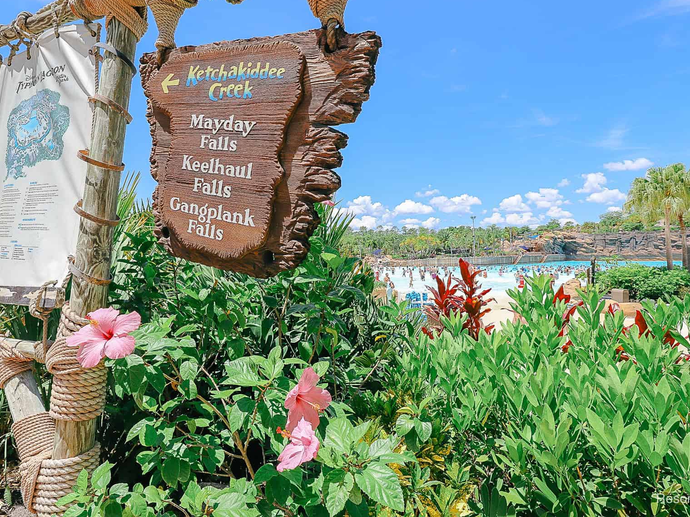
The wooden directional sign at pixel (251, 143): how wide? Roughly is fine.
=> Around 0.8 metres, I'd say.
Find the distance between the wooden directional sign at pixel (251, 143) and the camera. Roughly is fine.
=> Looks like 1.6 metres.
